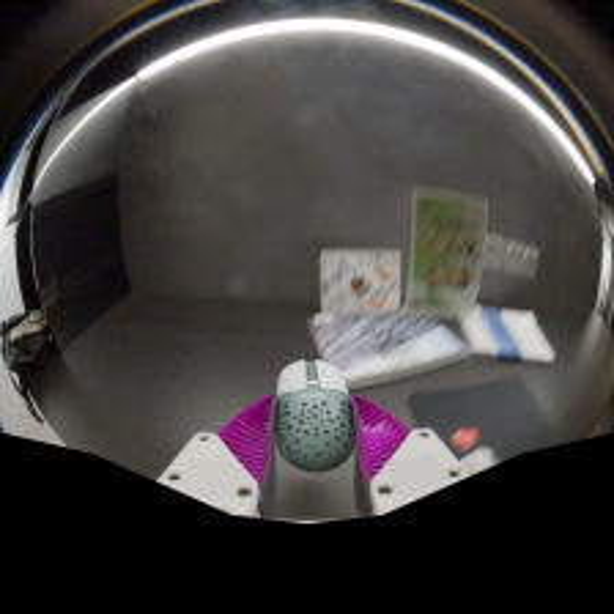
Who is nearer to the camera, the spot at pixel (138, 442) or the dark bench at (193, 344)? The spot at pixel (138, 442).
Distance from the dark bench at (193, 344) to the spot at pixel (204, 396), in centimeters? 16.5 centimetres.
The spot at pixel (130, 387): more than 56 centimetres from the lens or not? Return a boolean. False
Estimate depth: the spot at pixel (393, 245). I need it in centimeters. 58.2 centimetres.
